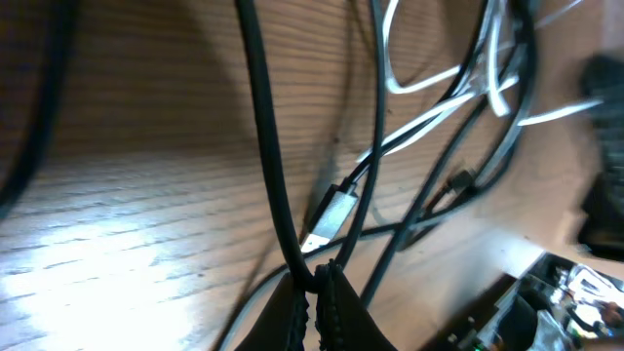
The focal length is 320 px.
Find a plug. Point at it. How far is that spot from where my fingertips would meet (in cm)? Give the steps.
Where the fingertips would meet: at (311, 288), depth ≈ 9.5 cm
Plug: at (338, 201), depth ≈ 16.8 cm
Forward = object depth - fingertip depth = 16.8 - 9.5 = 7.3 cm
Right of the fingertips ≈ 1.4 cm
Down from the fingertips ≈ -2.1 cm
Total distance = sqrt(forward^2 + right^2 + down^2) = sqrt(7.3^2 + 1.4^2 + (-2.1)^2) = 7.7 cm
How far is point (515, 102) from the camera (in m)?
0.31
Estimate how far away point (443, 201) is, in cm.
27.0
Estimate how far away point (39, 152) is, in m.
0.09
